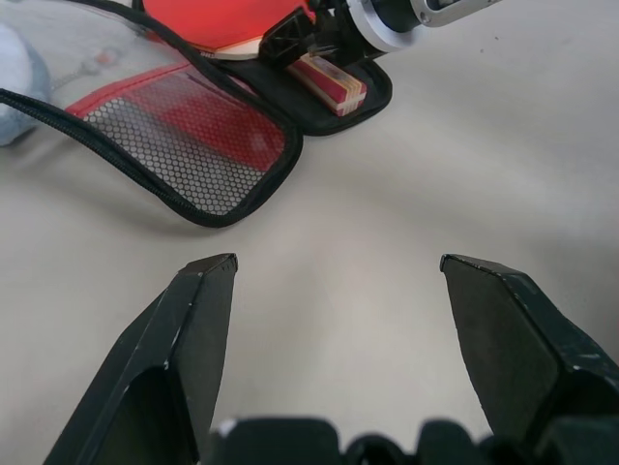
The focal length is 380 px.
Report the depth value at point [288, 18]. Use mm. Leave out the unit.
288
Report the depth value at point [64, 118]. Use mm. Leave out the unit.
194
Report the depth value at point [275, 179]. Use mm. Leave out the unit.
247
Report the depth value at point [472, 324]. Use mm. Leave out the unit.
86
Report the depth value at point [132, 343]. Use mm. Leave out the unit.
62
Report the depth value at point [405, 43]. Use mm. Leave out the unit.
264
